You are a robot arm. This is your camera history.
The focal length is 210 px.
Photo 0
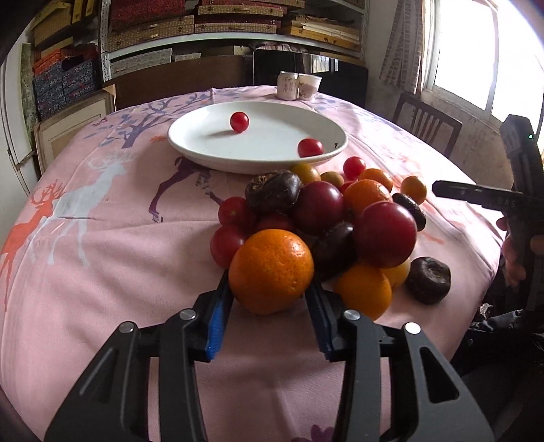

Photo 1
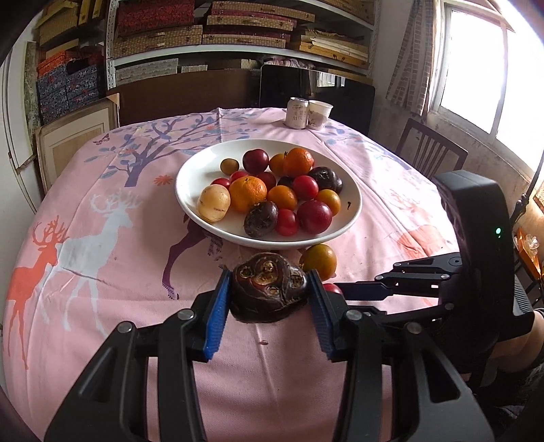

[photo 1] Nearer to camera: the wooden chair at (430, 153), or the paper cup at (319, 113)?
the paper cup
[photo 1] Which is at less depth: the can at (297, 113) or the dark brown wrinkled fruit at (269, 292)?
the dark brown wrinkled fruit
